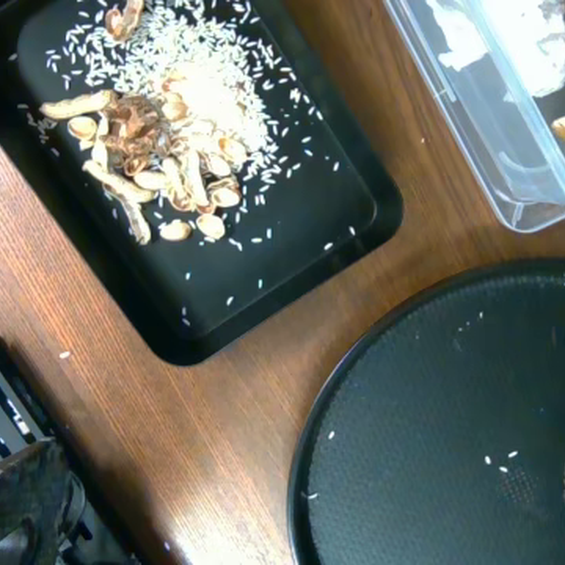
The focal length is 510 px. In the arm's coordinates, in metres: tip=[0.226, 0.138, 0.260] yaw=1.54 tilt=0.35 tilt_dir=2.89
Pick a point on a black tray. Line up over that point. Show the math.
Black tray: at (339, 209)
Where the gripper would land: (290, 287)
Offset right in the image ≈ 0.033 m
Offset up in the image ≈ 0.054 m
Image right, in the arm's axes = (cos(yaw), sin(yaw)) = (cos(1.54), sin(1.54)) = (0.031, 1.000)
Image up, in the arm's axes = (-sin(yaw), cos(yaw)) = (-1.000, 0.031)
Move = offset right · image right + offset up · image up = 0.033 · (0.031, 1.000) + 0.054 · (-1.000, 0.031) = (-0.053, 0.035) m
Goal = tip + move = (0.226, 0.138) + (-0.053, 0.035) = (0.173, 0.173) m
Length of the move = √((-0.053)² + 0.035²) = 0.064 m
Lined up to begin with (within 0.02 m)? 0.064 ≥ 0.02, so no
